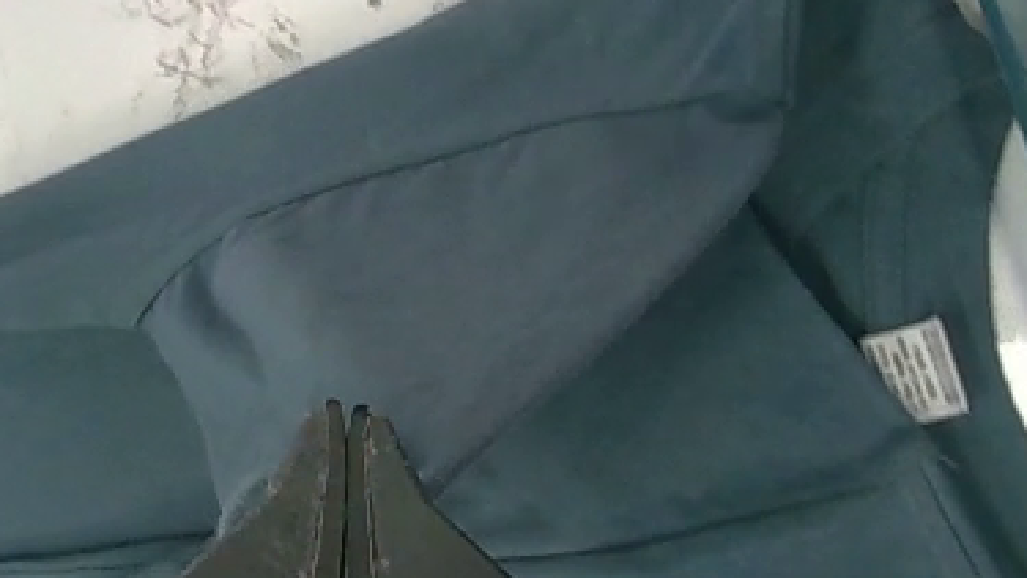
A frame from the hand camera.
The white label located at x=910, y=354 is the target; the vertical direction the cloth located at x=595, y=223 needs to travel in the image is down.
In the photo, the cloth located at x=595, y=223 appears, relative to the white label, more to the left.
